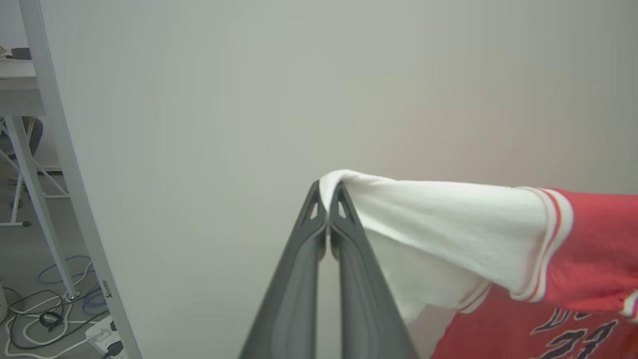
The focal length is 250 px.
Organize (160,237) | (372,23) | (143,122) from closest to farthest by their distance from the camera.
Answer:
(372,23)
(143,122)
(160,237)

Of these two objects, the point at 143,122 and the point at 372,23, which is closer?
the point at 372,23

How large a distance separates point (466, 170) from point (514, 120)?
0.08 m

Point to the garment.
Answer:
(592, 249)

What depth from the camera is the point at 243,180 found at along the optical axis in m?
0.30

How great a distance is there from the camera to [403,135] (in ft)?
0.94

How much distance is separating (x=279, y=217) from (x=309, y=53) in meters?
0.20

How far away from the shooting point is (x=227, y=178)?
0.992 feet

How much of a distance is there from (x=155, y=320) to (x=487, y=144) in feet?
1.75

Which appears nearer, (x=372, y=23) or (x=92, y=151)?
(x=372, y=23)

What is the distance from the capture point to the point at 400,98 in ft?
0.91

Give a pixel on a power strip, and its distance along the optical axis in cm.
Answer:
[102,339], 69.6 cm

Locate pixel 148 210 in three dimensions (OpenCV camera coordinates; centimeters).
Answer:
(-22.1, 5.1, 31.5)

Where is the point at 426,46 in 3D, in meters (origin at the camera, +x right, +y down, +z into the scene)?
(0.119, -0.137, 0.262)

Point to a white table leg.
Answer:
[38, 199]

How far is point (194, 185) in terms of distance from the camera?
0.30 metres

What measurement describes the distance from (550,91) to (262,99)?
13.16 inches

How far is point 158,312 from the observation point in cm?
36.4

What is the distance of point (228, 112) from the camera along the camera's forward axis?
0.926 ft

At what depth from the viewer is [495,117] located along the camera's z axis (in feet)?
0.92
